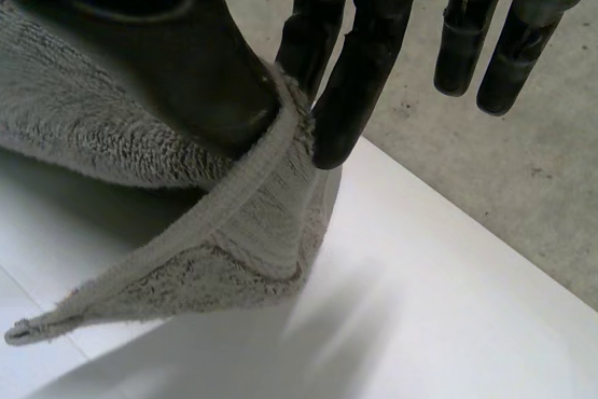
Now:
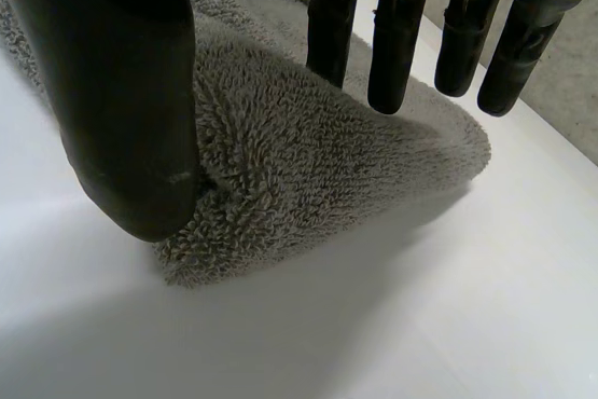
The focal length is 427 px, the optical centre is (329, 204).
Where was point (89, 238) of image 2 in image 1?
out of view
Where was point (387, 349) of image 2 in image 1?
out of view
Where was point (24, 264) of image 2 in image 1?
out of view
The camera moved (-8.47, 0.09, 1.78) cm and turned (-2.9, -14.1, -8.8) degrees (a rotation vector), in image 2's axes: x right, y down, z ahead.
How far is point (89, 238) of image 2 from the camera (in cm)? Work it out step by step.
Match in image 1: out of view, so can't triangulate
Depth ≈ 12.5 cm
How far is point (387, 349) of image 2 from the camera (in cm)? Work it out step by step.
Match in image 1: out of view, so can't triangulate
Depth ≈ 15.0 cm
